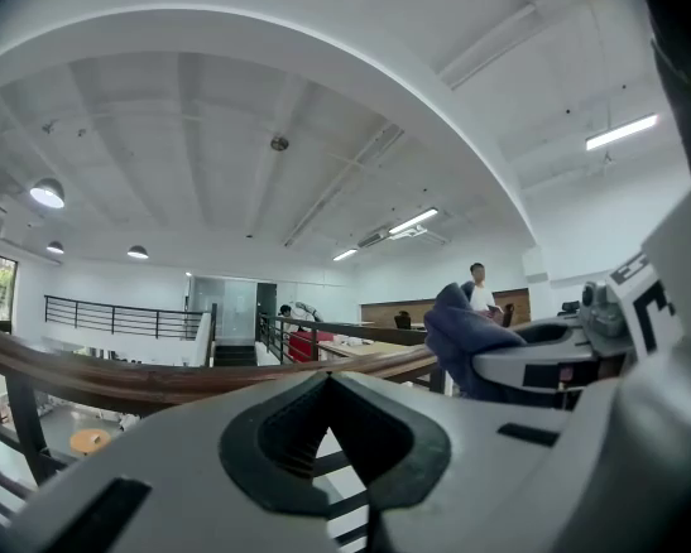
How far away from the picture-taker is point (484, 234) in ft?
12.410

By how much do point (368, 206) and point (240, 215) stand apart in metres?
3.387

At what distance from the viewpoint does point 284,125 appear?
225.5cm

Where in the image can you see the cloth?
(464, 330)

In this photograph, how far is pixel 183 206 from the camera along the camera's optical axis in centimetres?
377.9

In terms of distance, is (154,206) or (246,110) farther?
(154,206)

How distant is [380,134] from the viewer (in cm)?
226.9

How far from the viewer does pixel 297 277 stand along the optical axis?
662.5 cm

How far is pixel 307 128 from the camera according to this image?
2361mm

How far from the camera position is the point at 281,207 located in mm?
4457

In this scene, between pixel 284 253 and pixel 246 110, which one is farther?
pixel 284 253

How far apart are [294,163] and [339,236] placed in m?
2.961

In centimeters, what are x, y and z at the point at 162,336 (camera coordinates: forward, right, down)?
(415.2, -547.1, 183.1)

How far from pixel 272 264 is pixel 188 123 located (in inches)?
188.20

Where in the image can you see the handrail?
[120,379]

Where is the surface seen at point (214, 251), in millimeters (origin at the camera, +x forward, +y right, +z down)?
(5221, -4135, -795)

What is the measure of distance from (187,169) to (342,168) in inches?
119.76

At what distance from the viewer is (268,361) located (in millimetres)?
3771

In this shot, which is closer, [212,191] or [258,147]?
[258,147]
